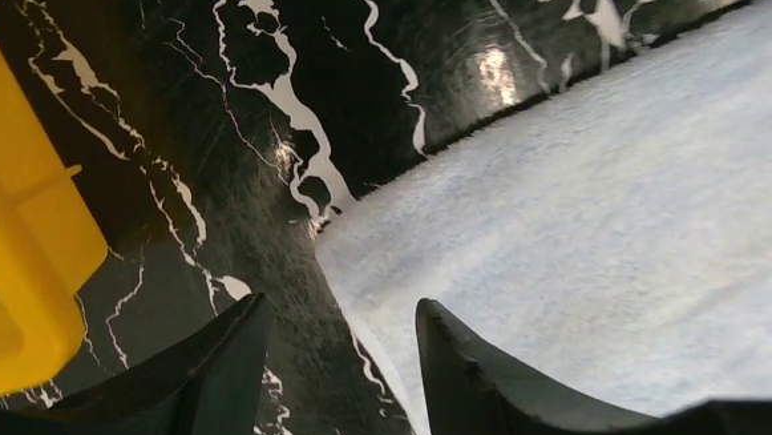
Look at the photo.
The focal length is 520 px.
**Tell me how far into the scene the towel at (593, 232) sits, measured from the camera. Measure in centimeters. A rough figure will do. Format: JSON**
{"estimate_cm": 19}

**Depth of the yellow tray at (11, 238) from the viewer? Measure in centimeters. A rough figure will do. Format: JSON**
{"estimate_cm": 13}

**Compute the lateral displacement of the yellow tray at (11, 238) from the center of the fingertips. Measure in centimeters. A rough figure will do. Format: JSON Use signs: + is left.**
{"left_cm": 9}

